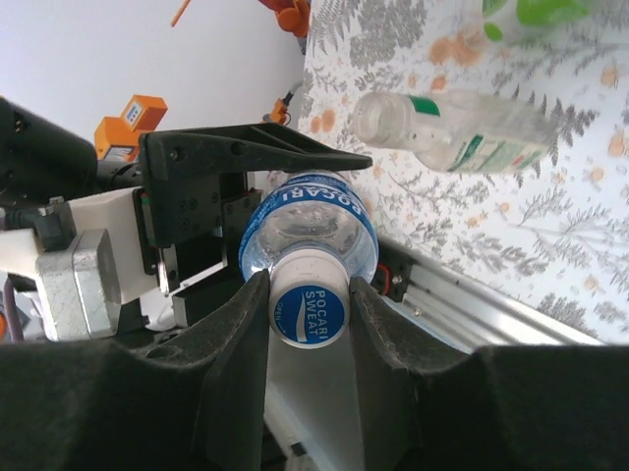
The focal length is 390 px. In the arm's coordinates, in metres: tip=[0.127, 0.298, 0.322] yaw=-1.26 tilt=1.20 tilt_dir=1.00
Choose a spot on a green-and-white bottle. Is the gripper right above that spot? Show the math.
Green-and-white bottle: at (461, 132)
Going straight down, the gripper lands: right of the image
Gap right in the image ≈ -0.072 m
Gap up in the image ≈ 0.087 m
Image right, in the arm's axes = (cos(yaw), sin(yaw)) = (cos(-1.26), sin(-1.26)) = (0.306, -0.952)
Image up, in the arm's axes = (-sin(yaw), cos(yaw)) = (0.952, 0.306)
Move = gap right × image right + gap up × image up = -0.072 × (0.306, -0.952) + 0.087 × (0.952, 0.306) = (0.061, 0.095) m
New position = tip + move = (0.127, 0.298) + (0.061, 0.095) = (0.188, 0.393) m
Length of the move = √(0.061² + 0.095²) = 0.113 m
Lined up (within 0.02 m)? 0.113 ≥ 0.02, so no
